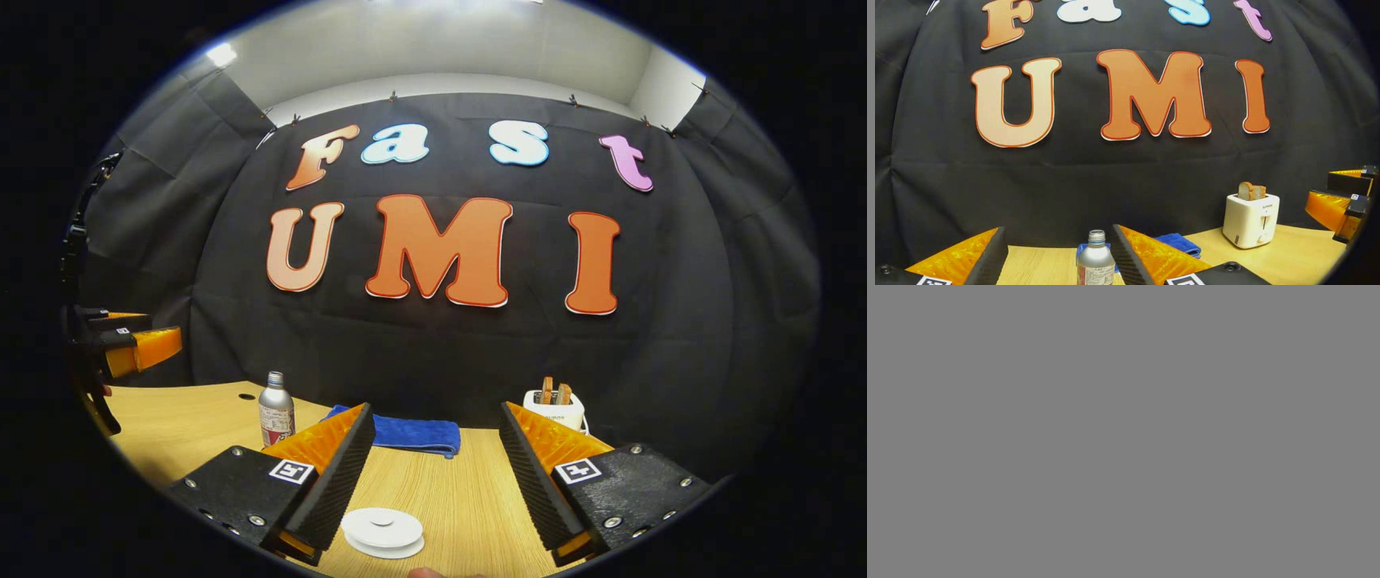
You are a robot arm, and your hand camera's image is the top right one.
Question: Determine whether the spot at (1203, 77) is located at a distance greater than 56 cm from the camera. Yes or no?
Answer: yes

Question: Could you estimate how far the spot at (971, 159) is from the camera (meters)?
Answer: 0.577 m

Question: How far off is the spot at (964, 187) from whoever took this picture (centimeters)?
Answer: 56.1 cm

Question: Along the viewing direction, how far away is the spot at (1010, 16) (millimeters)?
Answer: 688 mm

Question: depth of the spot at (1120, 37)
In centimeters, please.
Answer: 73.1 cm

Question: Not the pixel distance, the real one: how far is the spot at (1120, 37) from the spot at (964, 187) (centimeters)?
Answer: 83.5 cm

